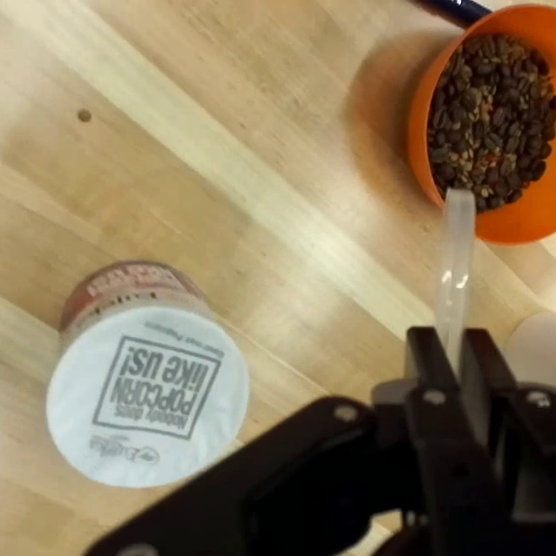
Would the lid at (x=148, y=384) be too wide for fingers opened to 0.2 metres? No
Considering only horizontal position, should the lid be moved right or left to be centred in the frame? Right
